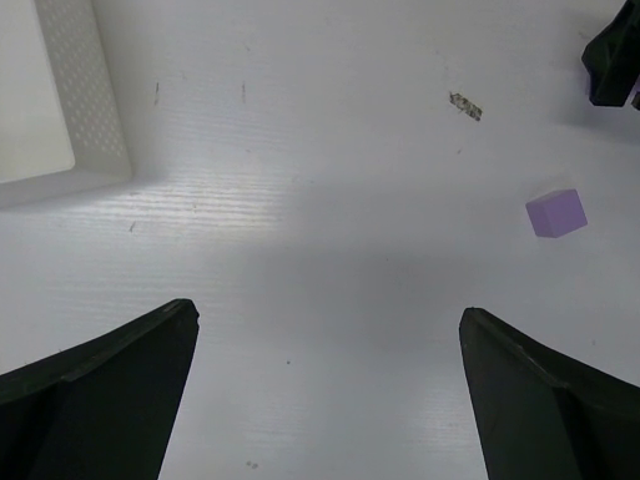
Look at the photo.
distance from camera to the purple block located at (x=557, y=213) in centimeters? 36.8 cm
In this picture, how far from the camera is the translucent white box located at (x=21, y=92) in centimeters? 37.1 cm
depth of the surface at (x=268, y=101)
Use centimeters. 38.1 cm
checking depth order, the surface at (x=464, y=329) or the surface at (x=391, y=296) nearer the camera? The surface at (x=464, y=329)
